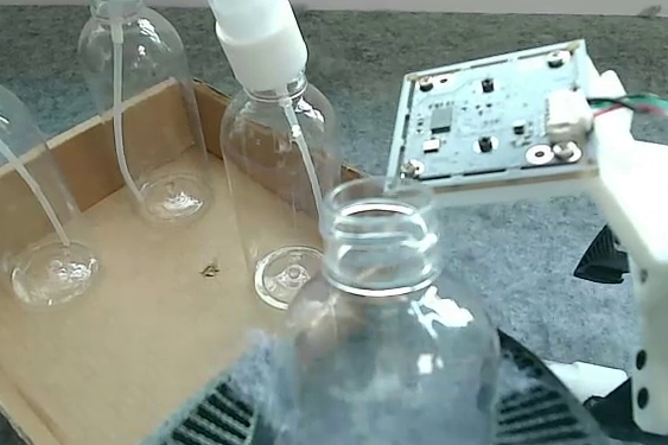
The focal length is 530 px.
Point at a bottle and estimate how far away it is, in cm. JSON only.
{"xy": [131, 49], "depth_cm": 20.5}
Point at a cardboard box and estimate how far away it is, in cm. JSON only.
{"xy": [86, 376], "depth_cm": 21.7}
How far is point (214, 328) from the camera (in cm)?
23.0
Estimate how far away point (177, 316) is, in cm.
23.4
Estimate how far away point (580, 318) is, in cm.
23.5
